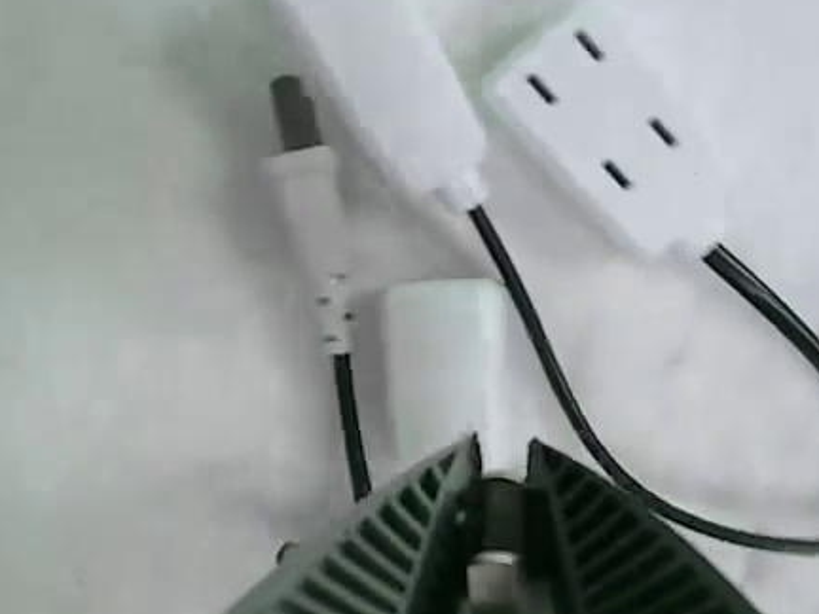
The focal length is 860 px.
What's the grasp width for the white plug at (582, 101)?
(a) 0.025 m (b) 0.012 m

(a)

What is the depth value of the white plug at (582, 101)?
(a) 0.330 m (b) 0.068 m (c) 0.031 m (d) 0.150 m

(d)

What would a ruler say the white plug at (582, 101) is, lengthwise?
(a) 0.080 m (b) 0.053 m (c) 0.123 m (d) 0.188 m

(b)

